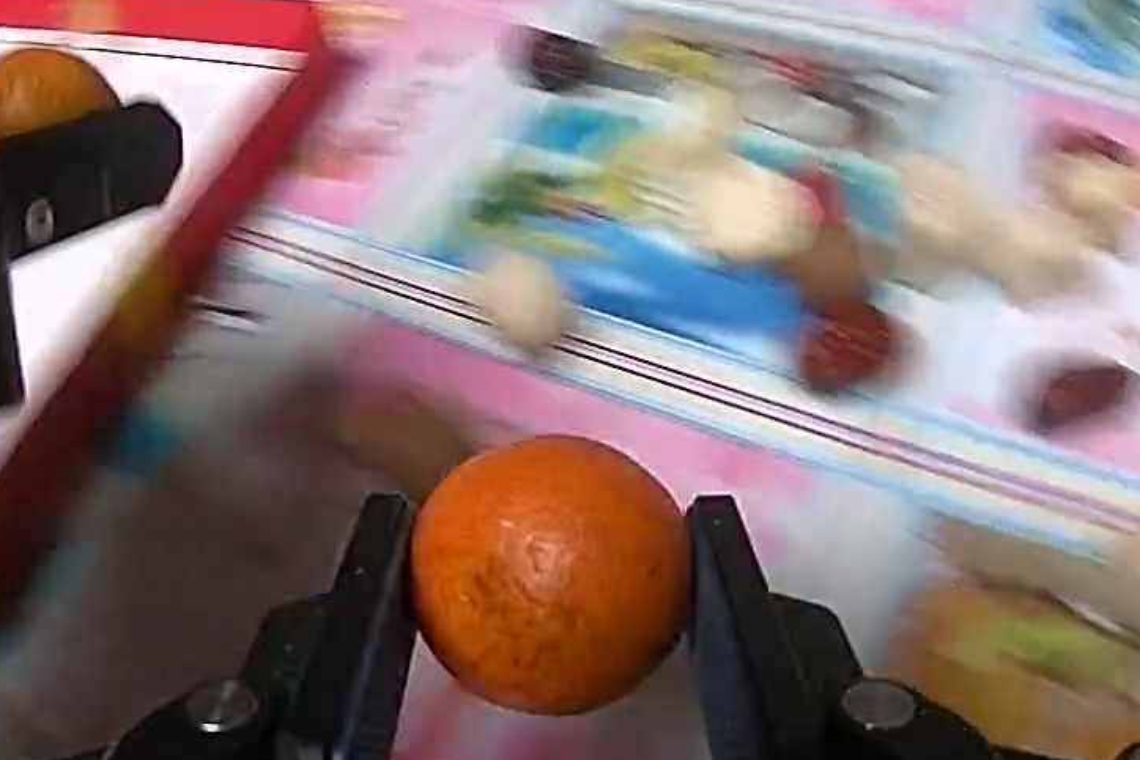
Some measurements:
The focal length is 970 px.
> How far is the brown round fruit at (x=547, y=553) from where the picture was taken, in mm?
104
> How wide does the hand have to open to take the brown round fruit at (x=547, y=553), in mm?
32
